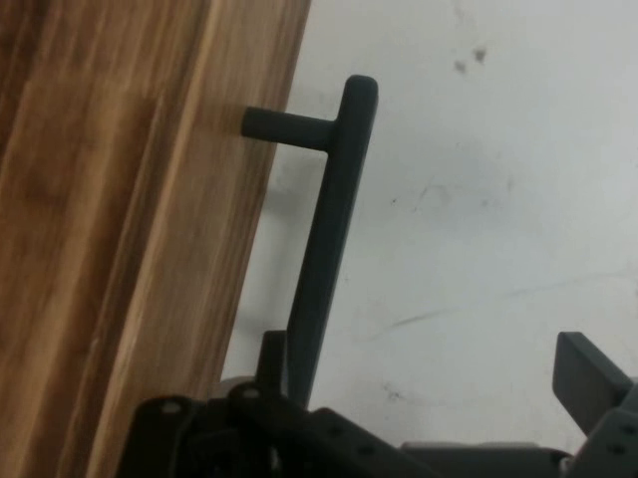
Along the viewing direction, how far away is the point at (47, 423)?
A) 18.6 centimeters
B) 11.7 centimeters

A

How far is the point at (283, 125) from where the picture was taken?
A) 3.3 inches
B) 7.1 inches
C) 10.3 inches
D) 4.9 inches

C

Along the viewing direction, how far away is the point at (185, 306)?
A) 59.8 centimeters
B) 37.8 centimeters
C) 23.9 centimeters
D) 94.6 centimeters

C

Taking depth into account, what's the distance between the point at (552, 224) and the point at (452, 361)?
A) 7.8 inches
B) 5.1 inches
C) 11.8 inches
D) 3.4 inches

D

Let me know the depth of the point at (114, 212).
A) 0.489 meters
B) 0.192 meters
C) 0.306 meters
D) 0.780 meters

B

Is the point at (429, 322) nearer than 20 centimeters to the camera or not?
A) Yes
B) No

B

